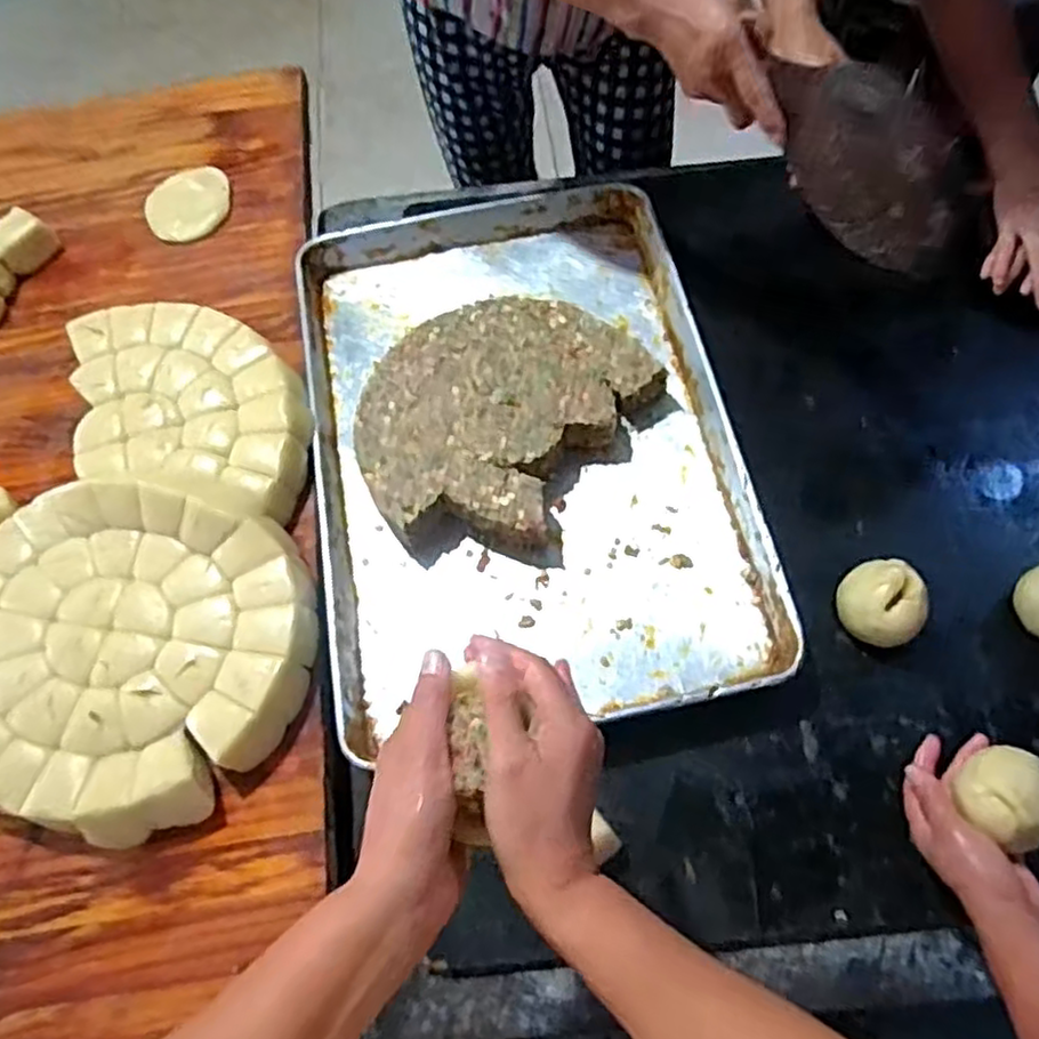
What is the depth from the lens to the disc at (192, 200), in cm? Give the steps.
Edges: (143, 205), (231, 205)
Real span across the view: about 10.4 cm
Span in pixels = 231 - 143 = 88 px
Focal length: about 780 px
Distance = focal length * real span / span in pixels = 780 * 10.4 / 88 = 92.2 cm
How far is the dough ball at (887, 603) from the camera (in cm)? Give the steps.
Edges: (834, 603), (929, 603)
Real span across the view: about 8.4 cm
Span in pixels = 929 - 834 = 95 px
Distance = focal length * real span / span in pixels = 780 * 8.4 / 95 = 69.0 cm
